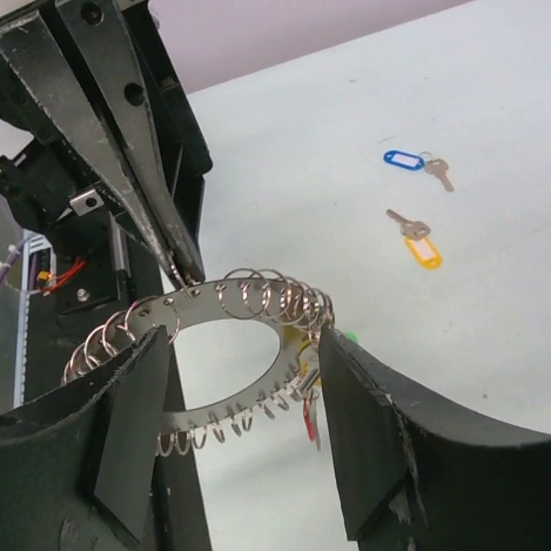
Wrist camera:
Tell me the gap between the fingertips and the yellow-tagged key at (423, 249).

About 36.8 cm

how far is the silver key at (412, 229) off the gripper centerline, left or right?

Right: 17.5 cm

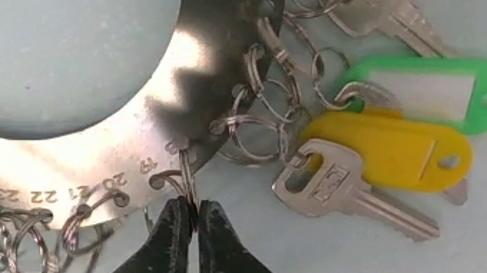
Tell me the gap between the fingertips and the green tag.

About 8.4 cm

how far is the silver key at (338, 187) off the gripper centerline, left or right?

Right: 4.3 cm

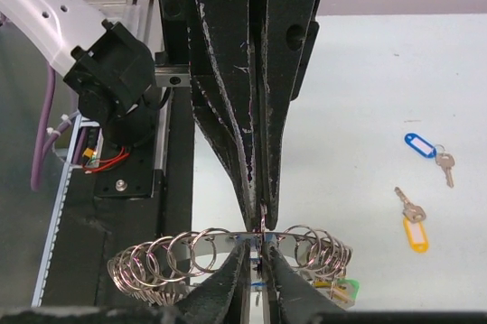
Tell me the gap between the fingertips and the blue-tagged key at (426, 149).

About 41.9 cm

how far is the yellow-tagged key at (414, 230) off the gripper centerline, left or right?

Right: 19.0 cm

